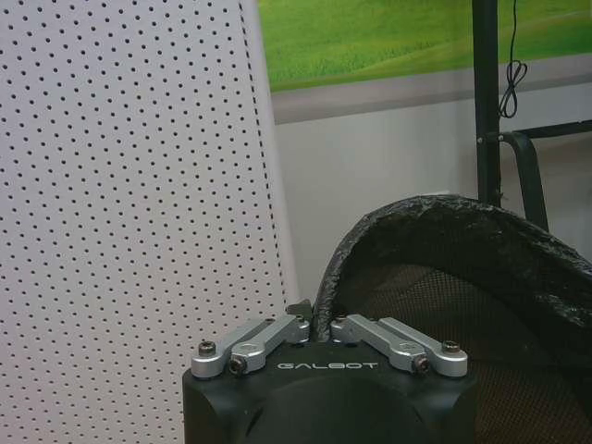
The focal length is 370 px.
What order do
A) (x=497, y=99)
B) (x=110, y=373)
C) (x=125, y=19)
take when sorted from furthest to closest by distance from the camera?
(x=497, y=99), (x=110, y=373), (x=125, y=19)

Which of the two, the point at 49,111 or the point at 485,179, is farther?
the point at 485,179

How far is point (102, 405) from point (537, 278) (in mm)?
562

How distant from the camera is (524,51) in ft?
3.504

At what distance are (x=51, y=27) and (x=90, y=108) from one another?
96 millimetres

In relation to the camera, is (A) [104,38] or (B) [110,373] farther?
(B) [110,373]

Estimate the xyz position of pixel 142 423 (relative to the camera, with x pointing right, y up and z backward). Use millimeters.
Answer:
(-225, -289, -533)

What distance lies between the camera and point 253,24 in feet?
1.539

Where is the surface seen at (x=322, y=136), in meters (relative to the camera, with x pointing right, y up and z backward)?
(0.073, 0.254, -1.033)

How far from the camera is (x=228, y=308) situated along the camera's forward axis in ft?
1.710

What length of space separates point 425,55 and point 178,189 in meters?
0.872

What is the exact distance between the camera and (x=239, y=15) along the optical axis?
454 mm

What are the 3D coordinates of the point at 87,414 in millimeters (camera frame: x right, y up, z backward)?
(-297, -268, -516)

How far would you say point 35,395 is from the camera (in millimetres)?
499

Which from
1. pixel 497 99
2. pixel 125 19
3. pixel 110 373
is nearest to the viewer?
pixel 125 19

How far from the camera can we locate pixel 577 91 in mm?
1116

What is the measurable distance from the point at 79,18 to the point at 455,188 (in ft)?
3.339

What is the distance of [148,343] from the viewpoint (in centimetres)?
51.2

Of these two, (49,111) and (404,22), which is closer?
(49,111)

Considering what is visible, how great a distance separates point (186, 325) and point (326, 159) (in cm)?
66.9

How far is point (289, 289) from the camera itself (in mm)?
542

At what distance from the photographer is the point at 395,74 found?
1027mm

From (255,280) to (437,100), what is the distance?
836 millimetres
